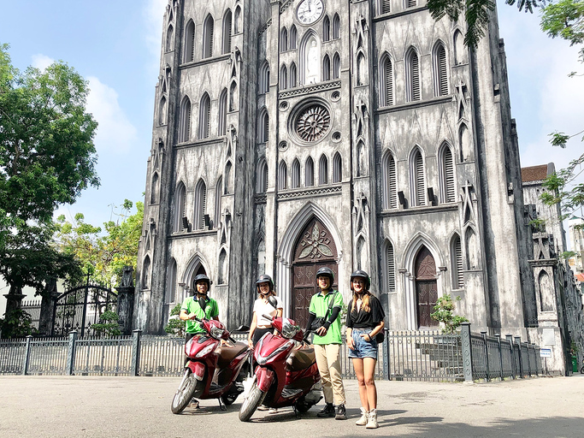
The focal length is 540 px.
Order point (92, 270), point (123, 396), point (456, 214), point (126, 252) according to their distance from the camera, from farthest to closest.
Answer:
point (126, 252) → point (92, 270) → point (456, 214) → point (123, 396)

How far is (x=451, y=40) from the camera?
22524mm

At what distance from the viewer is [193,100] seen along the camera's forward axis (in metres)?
27.7

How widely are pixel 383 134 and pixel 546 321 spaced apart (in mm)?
9894

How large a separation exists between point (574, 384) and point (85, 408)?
1231cm

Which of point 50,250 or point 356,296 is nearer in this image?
point 356,296

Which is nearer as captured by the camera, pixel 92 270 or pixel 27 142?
pixel 27 142

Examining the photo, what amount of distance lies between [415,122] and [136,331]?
14.1 meters

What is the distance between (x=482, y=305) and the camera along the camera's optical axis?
19456 millimetres

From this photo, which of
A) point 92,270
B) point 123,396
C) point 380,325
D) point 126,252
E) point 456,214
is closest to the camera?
point 380,325

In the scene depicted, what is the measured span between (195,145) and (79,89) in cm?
640

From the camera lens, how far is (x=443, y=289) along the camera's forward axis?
20.9 metres

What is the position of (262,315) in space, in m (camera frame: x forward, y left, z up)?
(6.65, 0.35, -1.18)

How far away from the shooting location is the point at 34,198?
80.9 ft

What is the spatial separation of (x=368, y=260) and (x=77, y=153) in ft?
49.6

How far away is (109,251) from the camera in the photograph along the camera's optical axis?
135 feet

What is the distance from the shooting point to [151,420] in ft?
20.4

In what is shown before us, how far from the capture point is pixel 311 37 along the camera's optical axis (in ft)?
86.0

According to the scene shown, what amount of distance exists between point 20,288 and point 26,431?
72.8 ft

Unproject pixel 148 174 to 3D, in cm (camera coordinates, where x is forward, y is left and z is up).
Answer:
(2714, 714, 224)

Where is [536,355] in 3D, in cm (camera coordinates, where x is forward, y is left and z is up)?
(1915, -873, -487)

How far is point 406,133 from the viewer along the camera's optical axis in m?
23.0

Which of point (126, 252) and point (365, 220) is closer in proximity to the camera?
point (365, 220)
